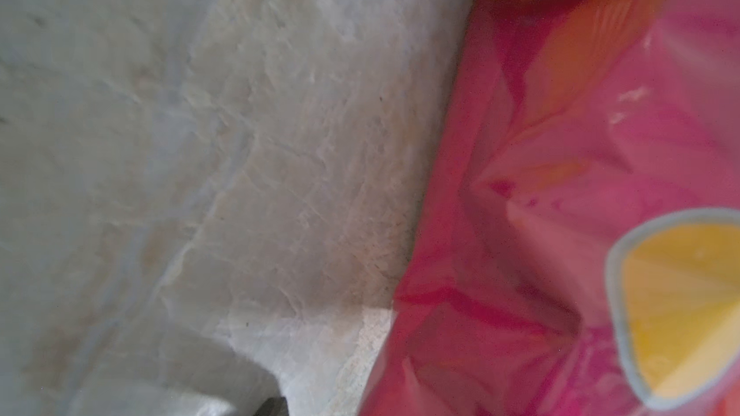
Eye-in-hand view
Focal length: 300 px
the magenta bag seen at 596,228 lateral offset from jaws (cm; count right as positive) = +5.0
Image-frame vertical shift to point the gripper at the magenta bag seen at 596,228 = up
